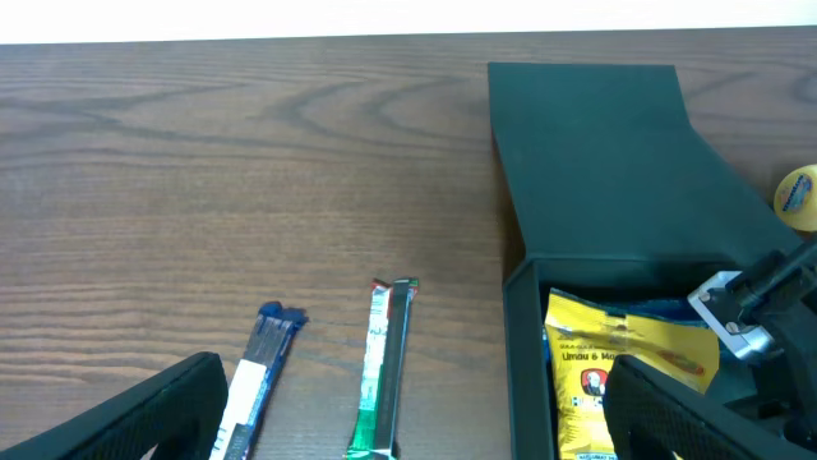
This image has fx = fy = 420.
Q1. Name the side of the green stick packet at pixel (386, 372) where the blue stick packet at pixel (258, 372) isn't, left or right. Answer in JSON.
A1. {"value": "right"}

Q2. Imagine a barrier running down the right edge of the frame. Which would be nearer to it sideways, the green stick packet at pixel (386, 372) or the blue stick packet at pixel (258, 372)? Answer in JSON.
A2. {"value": "the green stick packet"}

